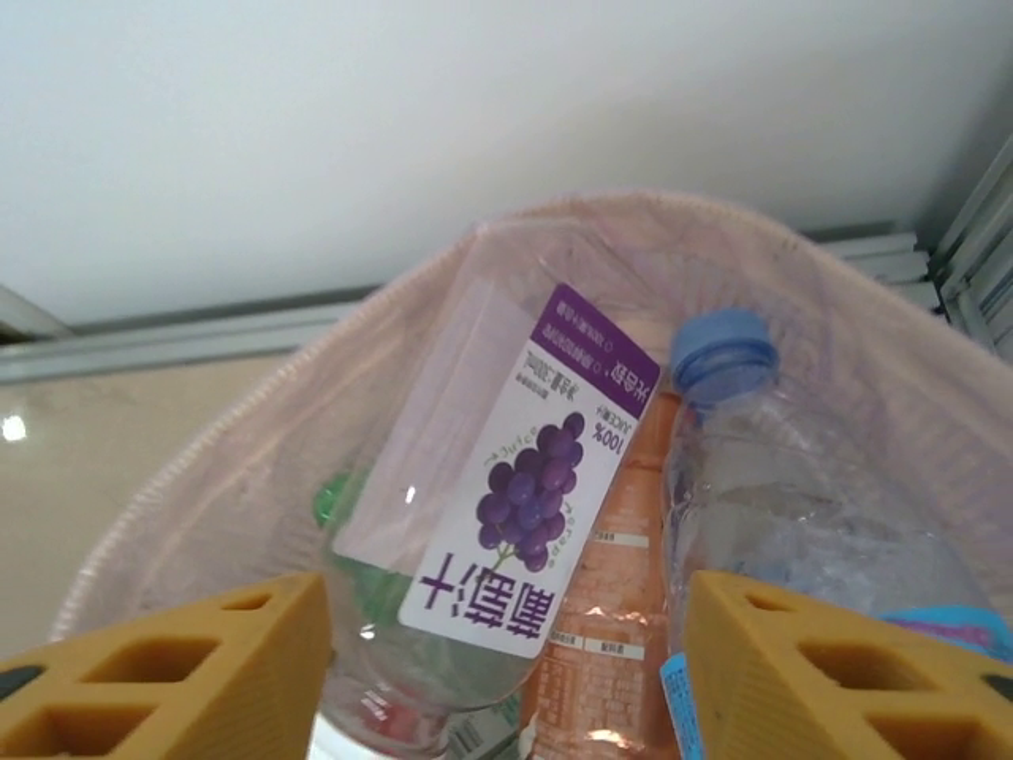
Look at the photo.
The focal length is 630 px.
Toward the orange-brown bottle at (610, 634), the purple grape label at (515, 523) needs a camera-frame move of 2.7 cm right, 3.3 cm down and 0.9 cm forward.
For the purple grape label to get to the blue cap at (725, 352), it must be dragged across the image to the right.
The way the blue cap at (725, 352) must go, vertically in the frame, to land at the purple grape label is down.
